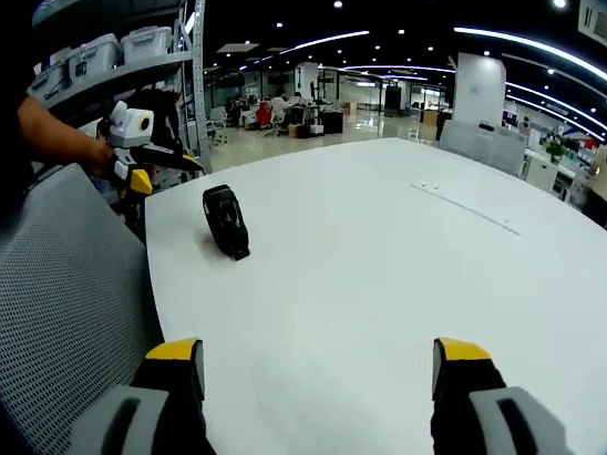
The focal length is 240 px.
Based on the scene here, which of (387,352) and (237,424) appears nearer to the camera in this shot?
(237,424)

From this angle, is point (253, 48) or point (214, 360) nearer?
point (214, 360)

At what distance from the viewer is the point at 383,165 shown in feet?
2.238

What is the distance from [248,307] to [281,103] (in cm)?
538.2

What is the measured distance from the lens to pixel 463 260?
0.292 m

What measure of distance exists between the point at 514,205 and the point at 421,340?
0.565 meters

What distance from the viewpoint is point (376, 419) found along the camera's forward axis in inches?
5.34

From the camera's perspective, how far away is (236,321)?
231 millimetres

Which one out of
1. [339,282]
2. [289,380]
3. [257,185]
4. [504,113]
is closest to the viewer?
[289,380]

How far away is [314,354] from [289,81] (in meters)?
6.725

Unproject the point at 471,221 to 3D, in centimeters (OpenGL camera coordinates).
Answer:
(33.9, 1.3, -38.7)

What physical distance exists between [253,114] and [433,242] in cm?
577.2

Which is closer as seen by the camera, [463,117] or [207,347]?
[207,347]

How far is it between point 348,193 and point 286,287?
29.5 cm

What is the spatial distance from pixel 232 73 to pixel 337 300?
22.544 ft

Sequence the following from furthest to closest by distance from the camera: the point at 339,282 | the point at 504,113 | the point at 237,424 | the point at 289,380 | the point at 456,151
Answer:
the point at 504,113 → the point at 456,151 → the point at 339,282 → the point at 289,380 → the point at 237,424

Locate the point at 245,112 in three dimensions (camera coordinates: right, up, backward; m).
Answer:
(-1.472, 2.840, -5.183)

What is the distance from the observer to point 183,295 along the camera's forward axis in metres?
0.264

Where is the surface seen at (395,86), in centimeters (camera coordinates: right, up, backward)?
(234.3, 371.6, -498.8)

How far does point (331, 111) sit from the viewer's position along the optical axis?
4.919 meters

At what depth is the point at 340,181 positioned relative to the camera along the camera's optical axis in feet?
1.862

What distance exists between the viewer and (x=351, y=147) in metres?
0.892

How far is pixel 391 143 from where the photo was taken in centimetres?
100.7
